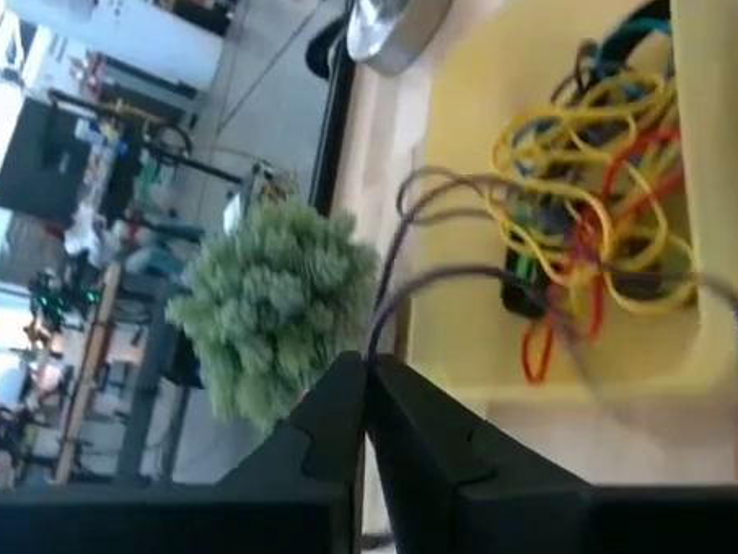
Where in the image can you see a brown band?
(450,276)

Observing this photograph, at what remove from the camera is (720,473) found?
0.628ft

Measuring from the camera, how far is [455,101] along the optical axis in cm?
29.0

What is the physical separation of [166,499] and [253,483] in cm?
2.4

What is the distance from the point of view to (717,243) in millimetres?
160

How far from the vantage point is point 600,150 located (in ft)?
0.720

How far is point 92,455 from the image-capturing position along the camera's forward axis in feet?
9.315

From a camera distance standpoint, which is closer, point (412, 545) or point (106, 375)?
point (412, 545)

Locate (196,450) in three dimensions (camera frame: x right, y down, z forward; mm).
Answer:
(-995, 998, 2938)

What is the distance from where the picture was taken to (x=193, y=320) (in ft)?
1.033

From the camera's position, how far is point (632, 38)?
0.820ft

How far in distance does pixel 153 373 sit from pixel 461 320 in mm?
2814

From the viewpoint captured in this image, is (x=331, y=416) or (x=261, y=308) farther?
(x=261, y=308)

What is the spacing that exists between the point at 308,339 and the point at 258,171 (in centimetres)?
333.9

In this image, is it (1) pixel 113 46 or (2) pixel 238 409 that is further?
(1) pixel 113 46

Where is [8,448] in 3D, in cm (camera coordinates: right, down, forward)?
(-201.3, 96.2, 274.3)

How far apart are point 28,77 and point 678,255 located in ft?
15.775

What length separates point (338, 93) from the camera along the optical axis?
0.553 m
